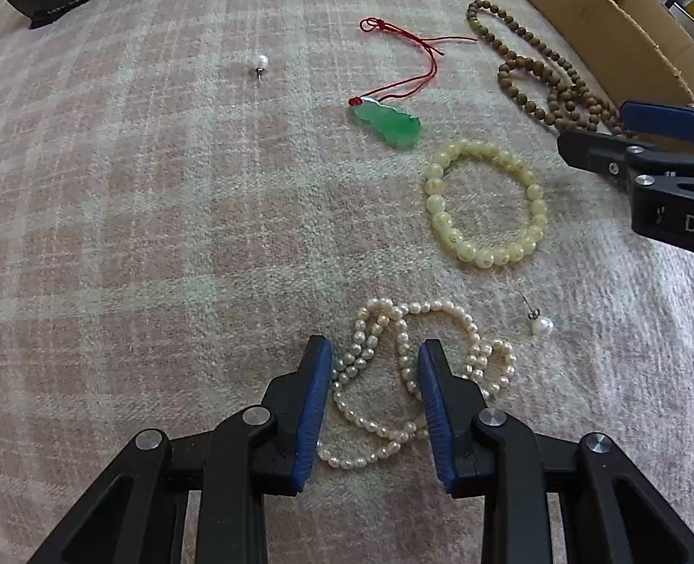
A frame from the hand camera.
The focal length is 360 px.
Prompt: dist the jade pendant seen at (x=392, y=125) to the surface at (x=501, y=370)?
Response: 111 mm.

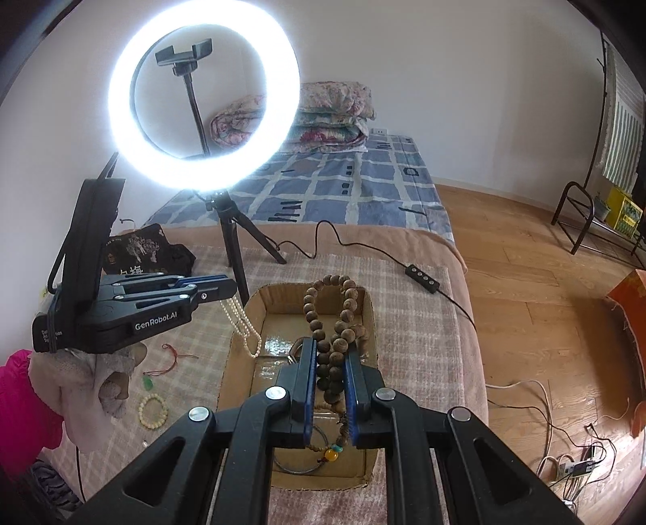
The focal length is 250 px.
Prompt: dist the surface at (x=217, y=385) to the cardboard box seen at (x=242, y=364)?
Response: 62 mm.

